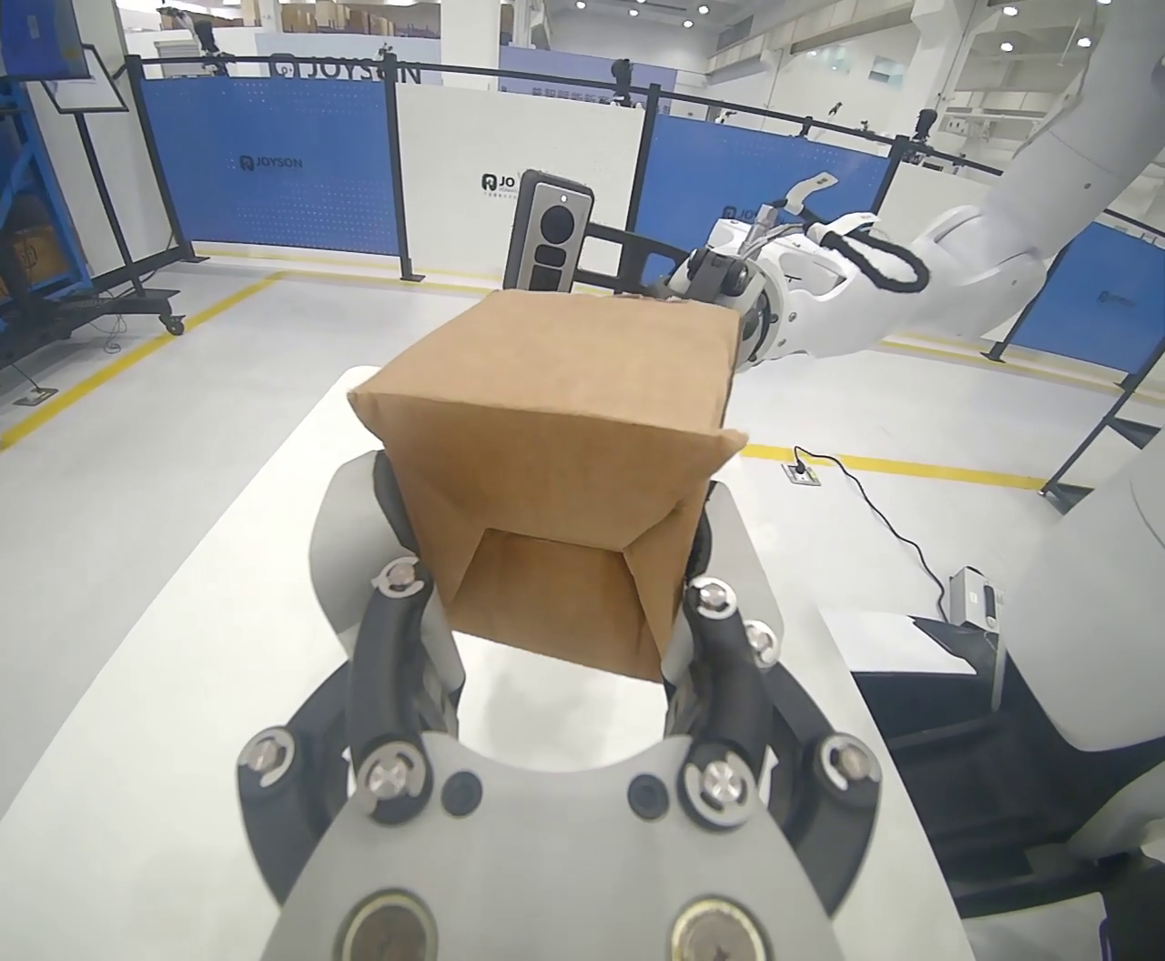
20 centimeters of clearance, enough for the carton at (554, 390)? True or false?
True
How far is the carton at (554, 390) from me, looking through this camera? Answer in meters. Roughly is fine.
0.09 meters
